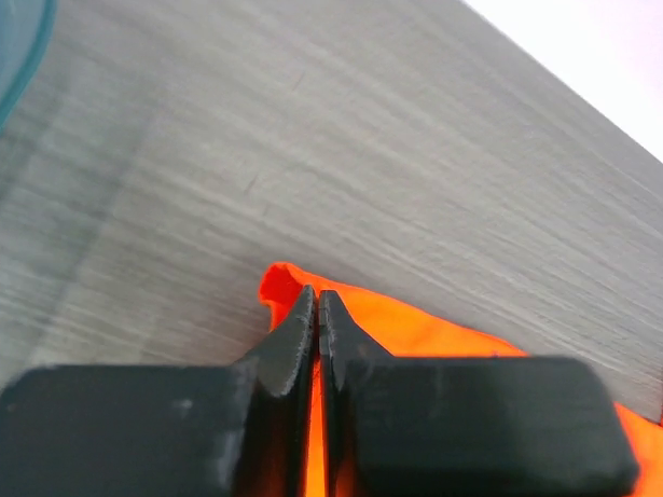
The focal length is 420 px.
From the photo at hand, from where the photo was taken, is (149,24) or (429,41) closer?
(149,24)

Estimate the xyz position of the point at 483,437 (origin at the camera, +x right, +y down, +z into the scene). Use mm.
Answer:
(11, 14, 31)

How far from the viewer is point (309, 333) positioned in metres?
0.10

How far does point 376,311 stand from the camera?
239 mm

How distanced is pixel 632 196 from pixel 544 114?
0.12 meters

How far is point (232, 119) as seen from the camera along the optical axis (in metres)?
0.23

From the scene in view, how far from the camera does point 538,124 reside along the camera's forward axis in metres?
0.33

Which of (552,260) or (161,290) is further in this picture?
(552,260)

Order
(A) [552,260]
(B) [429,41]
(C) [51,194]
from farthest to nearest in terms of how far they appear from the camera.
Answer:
1. (A) [552,260]
2. (B) [429,41]
3. (C) [51,194]

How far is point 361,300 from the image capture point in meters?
0.24

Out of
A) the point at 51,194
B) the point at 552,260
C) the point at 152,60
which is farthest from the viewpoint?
the point at 552,260

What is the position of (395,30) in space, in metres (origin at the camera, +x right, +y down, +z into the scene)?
(0.043, -0.148, 0.287)

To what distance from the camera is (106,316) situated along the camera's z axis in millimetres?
192

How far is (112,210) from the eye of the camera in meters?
0.20

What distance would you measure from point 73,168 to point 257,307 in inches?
4.30

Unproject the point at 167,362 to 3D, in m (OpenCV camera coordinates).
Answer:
(-0.078, 0.054, 0.200)

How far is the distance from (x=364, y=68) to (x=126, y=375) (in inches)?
10.73

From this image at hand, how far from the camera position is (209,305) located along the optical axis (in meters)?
0.21

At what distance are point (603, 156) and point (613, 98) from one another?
0.05 m

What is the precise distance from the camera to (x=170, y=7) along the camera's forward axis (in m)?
0.23

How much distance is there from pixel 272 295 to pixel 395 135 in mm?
133

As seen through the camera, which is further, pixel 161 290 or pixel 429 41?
pixel 429 41

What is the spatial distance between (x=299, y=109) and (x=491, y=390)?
0.24 m
